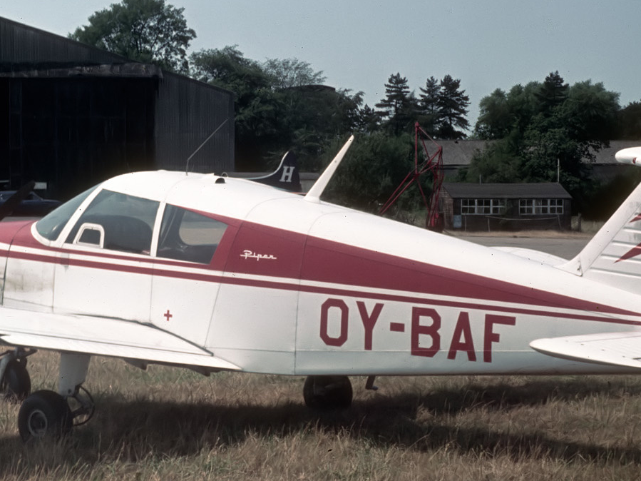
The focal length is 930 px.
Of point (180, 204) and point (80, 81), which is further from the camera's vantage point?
point (80, 81)

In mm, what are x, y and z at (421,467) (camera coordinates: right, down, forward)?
(725, 1625, 6622)

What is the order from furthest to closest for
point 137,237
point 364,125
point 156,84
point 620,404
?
point 364,125, point 156,84, point 620,404, point 137,237

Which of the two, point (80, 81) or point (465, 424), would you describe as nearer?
point (465, 424)

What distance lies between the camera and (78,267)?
786 centimetres

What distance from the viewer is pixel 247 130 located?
7677 centimetres

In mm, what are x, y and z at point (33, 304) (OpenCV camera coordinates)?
(-2485, 553, 8094)

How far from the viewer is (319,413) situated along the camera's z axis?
27.8ft

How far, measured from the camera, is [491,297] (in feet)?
21.3

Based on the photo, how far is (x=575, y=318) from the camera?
6317 millimetres

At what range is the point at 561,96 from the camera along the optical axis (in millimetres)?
50820

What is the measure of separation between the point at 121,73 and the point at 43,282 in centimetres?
3302

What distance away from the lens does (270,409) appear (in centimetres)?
867

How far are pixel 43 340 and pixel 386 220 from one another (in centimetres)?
276

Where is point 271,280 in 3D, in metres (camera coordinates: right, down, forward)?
(-0.37, 0.30, 7.03)

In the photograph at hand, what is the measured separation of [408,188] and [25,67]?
59.4ft

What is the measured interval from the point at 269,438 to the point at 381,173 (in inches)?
1536

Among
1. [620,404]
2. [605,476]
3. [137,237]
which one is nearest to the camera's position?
[605,476]

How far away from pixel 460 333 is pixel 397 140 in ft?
139

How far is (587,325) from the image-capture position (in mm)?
6288

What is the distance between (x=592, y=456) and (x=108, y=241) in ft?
13.9

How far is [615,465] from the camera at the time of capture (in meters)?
6.70
